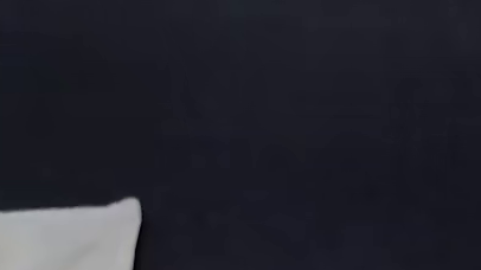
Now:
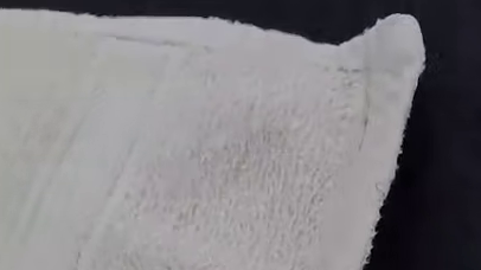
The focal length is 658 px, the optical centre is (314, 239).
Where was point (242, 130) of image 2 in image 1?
[66, 254]
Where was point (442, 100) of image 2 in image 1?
[146, 226]
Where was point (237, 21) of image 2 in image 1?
[58, 206]
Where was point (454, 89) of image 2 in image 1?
[151, 220]
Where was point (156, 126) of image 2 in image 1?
[31, 258]
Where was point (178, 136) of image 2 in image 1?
[40, 261]
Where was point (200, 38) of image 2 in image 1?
[44, 216]
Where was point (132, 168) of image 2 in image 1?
out of view
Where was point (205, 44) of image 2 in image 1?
[46, 219]
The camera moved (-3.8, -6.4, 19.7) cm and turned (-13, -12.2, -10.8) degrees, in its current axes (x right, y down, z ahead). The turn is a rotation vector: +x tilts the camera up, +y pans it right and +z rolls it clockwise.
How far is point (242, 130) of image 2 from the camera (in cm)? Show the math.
Same point in image 1: (66, 254)
Lens distortion: too large to triangulate
Depth ≈ 15.7 cm
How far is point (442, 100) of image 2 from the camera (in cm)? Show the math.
Same point in image 1: (146, 226)
Lens distortion: too large to triangulate
Depth ≈ 15.4 cm
